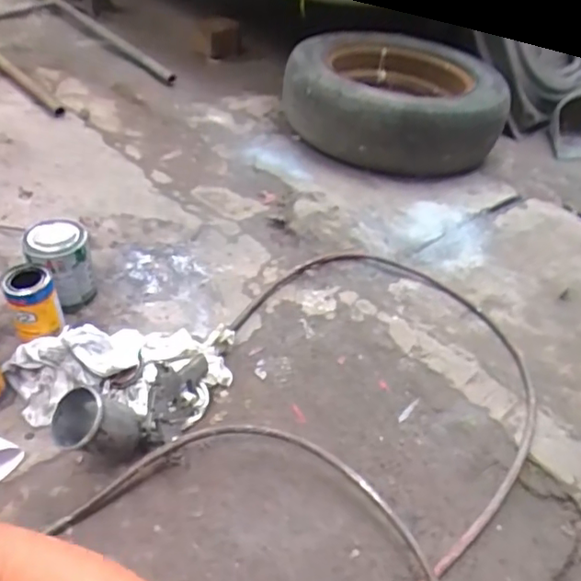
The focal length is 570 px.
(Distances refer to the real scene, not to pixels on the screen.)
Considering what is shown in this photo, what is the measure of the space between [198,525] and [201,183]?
2.661 feet

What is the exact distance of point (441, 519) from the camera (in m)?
0.796

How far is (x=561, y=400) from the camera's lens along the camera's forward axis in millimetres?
936

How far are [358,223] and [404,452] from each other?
52.0 centimetres

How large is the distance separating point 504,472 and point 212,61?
179.7 centimetres

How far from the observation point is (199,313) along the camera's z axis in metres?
1.016

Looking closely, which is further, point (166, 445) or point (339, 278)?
point (339, 278)

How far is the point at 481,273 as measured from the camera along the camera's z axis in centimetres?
116.3

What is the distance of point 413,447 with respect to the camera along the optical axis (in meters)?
0.871

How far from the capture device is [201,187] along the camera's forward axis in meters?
1.333

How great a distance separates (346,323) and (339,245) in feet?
0.627

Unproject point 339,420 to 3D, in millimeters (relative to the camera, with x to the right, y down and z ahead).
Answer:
(76, 201, 887)

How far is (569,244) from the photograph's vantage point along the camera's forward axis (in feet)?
4.074

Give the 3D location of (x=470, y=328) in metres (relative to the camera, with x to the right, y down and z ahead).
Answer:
(0.327, 0.069, 1.043)

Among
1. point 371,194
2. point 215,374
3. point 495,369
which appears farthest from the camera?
point 371,194

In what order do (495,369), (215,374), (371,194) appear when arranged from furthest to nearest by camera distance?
(371,194) → (495,369) → (215,374)

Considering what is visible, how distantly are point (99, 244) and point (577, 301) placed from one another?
36.70 inches

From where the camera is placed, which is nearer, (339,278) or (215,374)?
(215,374)

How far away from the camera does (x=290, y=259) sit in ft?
3.661

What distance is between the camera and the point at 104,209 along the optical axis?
125.2 cm

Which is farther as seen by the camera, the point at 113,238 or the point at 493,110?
the point at 493,110

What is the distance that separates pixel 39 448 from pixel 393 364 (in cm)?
55.5

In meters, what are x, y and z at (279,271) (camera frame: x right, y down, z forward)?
(-0.022, -0.036, 1.097)
